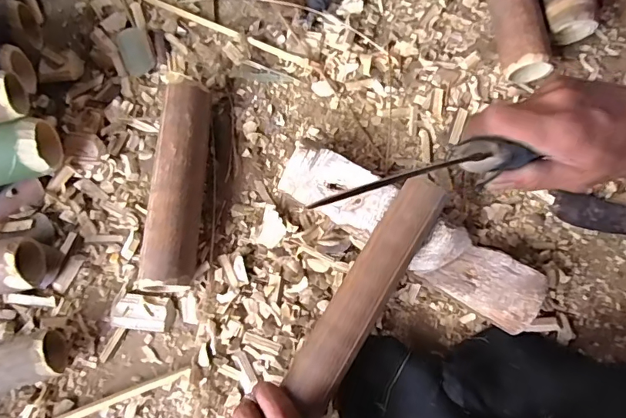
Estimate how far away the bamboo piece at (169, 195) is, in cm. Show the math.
Endpoints: (188, 78), (161, 288)
Real size ≈ 24.3 cm
Size in the image = sqrt((188 - 161)^2 + (288 - 78)^2) = 212 px
Focal length ≈ 470 px
Distance from the camera = focal length * real size / size in the image = 470 * 24.3 / 212 = 53.9 cm
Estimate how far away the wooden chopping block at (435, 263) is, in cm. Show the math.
Endpoints: (284, 168), (551, 326)
Real size ≈ 34.6 cm
Size in the image = sqrt((551 - 284)^2 + (326 - 168)^2) = 310 px
Distance from the camera = focal length * real size / size in the image = 470 * 34.6 / 310 = 52.5 cm
